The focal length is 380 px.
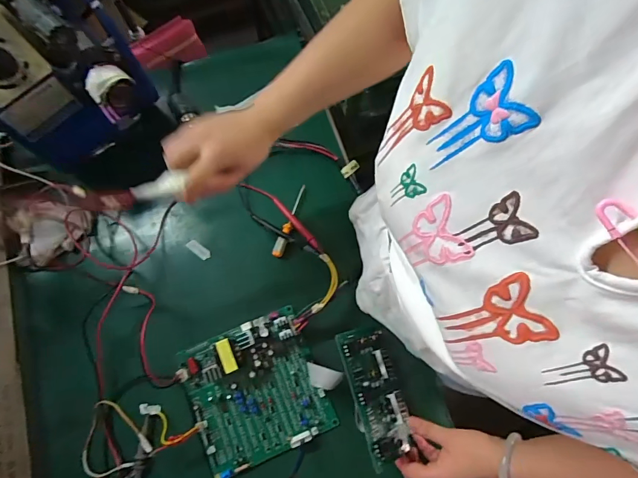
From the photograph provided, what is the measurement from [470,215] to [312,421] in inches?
15.95

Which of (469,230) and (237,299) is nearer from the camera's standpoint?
(469,230)

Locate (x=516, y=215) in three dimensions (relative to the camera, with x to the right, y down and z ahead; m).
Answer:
(0.112, -0.013, 0.215)

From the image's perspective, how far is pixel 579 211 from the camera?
0.19 metres

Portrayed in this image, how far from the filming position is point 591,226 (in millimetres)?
189

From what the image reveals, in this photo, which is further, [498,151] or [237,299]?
[237,299]

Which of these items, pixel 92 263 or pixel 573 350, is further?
pixel 92 263

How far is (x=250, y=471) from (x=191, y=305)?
243 millimetres

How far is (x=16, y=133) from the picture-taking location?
1.565ft

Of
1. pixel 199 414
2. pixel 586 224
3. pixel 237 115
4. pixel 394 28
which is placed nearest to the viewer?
pixel 586 224

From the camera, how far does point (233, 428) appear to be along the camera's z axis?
1.688 feet

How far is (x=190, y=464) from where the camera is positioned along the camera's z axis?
0.52 meters

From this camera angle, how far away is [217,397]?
1.724 ft

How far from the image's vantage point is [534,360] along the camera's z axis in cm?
21.9

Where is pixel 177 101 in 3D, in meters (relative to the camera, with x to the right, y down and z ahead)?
(-0.241, -0.235, 0.642)

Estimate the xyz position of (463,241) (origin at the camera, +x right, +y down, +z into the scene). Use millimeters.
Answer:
(91, 1, 239)

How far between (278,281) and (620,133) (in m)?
0.47

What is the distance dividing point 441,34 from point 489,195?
0.346 ft

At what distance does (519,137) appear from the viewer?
0.20 metres

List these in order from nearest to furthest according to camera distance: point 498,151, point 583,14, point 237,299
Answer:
point 583,14 → point 498,151 → point 237,299

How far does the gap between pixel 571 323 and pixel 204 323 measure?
0.49 m

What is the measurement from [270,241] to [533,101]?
0.45 metres

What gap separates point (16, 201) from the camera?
1.794ft
